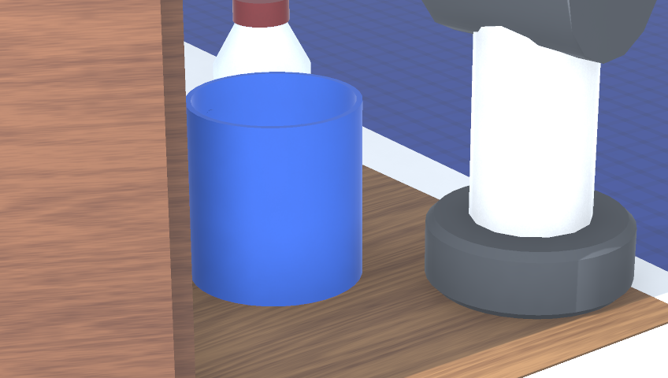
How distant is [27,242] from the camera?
0.721m

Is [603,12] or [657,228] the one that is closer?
[603,12]

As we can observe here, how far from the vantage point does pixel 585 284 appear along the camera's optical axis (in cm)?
88.0

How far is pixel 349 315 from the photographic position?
89.0cm

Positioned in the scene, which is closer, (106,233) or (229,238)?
(106,233)

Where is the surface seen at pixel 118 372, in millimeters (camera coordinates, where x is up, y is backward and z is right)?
(-74, -748, -87)

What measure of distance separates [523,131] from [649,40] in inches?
105.24

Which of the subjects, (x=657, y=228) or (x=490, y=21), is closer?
(x=490, y=21)

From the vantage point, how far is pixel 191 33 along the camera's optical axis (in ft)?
11.607

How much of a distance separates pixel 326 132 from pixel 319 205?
0.119 feet

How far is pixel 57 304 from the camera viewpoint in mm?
732

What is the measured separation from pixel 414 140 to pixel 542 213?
2.085 meters

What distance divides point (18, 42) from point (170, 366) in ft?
0.489

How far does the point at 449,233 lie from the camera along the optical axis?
895 millimetres

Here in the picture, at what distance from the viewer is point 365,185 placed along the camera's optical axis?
105.2cm

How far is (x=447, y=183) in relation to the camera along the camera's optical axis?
105.7 cm

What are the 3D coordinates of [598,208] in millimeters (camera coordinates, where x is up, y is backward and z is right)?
(-10, -925, 132)

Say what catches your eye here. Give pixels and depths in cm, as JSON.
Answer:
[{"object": "mug", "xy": [275, 187], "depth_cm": 87.8}]
